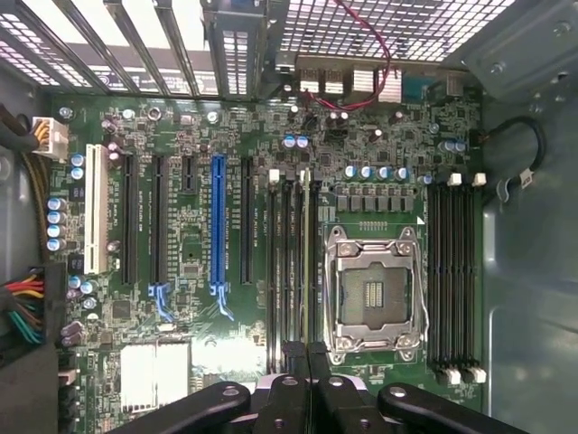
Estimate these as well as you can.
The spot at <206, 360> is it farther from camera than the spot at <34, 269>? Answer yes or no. Yes.
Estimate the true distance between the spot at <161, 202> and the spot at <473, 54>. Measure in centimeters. 22.6 cm.
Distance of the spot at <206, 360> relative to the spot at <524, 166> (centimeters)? 26.4 cm.
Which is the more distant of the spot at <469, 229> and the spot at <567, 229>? The spot at <469, 229>.
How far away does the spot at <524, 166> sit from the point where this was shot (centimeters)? 24.6 cm.
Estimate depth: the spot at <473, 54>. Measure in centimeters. 22.3 cm.
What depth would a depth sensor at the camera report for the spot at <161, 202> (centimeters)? 24.6 cm.
